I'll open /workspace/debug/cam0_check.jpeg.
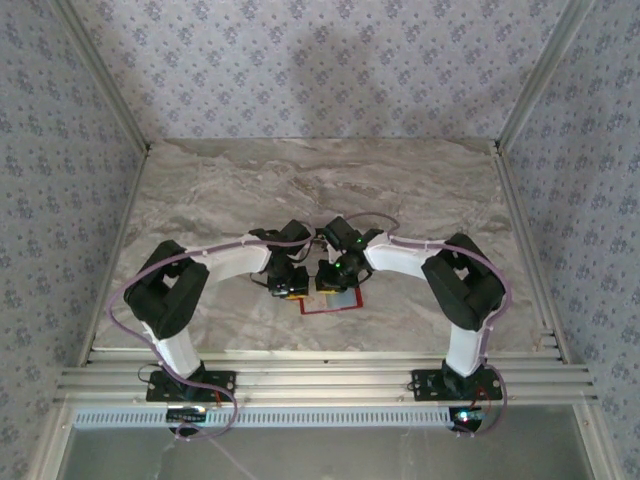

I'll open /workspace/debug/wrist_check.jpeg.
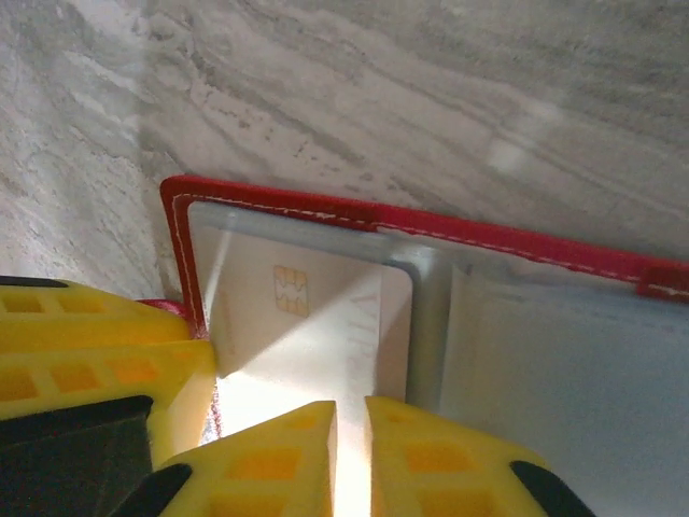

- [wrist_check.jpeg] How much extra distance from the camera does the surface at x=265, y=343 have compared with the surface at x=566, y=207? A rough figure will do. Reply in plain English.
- Looks like 38 millimeters.
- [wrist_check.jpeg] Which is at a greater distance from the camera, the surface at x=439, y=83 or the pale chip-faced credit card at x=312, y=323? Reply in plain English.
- The pale chip-faced credit card at x=312, y=323 is further away.
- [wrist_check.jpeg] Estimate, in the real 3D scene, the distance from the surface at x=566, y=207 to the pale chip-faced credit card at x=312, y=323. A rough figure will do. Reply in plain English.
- Straight line: 54 millimeters.
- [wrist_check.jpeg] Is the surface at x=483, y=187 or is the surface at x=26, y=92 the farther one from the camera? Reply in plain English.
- Probably the surface at x=26, y=92.
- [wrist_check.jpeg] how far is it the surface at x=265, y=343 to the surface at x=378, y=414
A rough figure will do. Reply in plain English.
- I get 35 millimeters.
